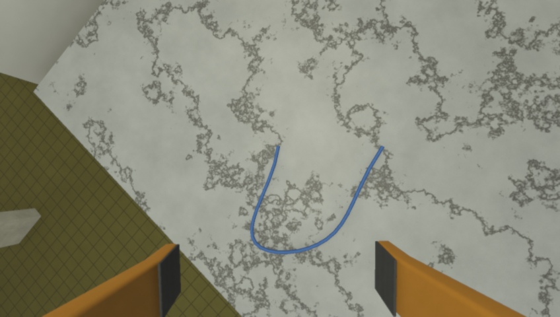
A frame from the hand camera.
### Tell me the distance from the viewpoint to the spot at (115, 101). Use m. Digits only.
0.426

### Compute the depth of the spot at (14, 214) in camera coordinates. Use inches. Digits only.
50.1

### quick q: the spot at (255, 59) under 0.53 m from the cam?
Yes.

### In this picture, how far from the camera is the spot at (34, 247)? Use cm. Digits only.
137.1

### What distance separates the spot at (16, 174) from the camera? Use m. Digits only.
1.416

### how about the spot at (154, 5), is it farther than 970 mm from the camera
No.

